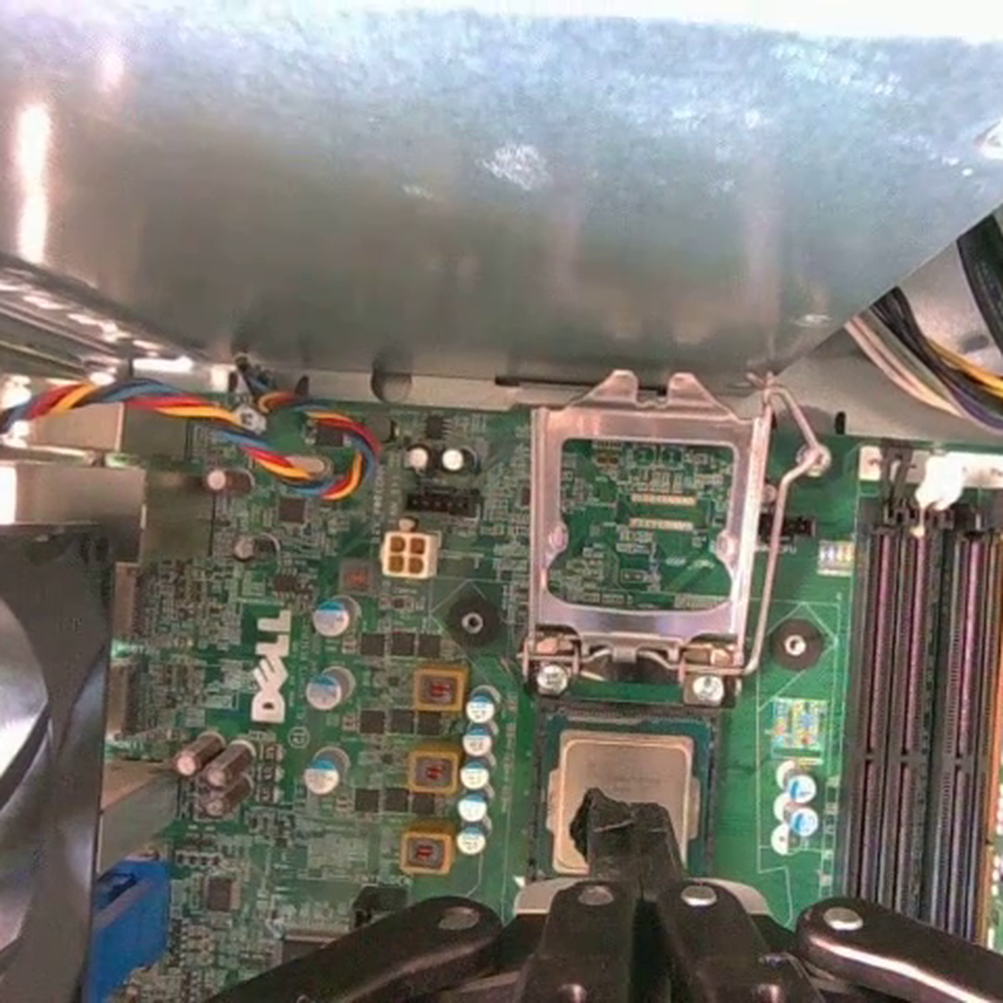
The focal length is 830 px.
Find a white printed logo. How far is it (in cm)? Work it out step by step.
Location: (270, 705)
Opposite edges: (267, 722), (275, 616)
Size in pixels = √((275 − 267)² + (722 − 616)²) = 106 px
Real size ≈ 2.5 cm
Depth = focal length × real size ÷ size in pixels = 830 × 2.5 ÷ 106 = 19.6 cm
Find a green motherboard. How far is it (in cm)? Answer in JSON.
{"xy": [241, 565], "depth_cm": 19.5}
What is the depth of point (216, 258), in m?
0.12
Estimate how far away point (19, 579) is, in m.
0.13
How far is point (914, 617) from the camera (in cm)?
19.0
